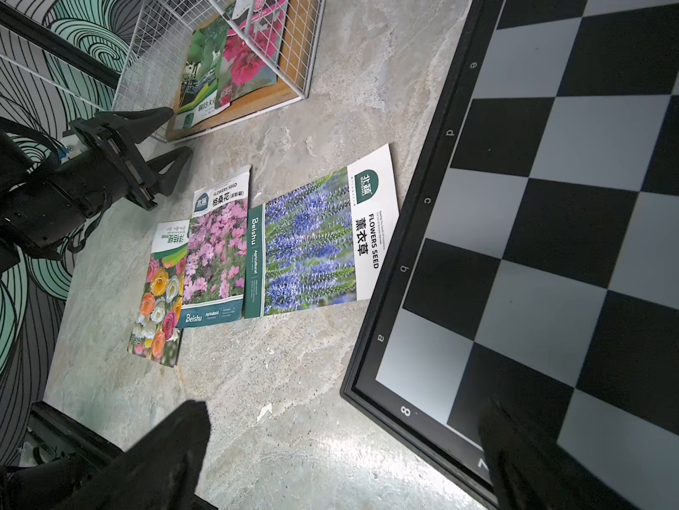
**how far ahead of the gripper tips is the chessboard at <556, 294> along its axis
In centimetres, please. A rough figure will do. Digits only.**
4

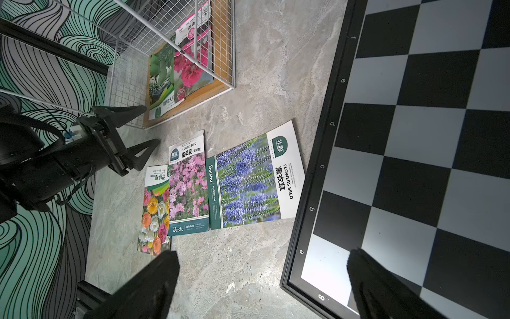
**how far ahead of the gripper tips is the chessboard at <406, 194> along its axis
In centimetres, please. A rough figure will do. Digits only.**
5

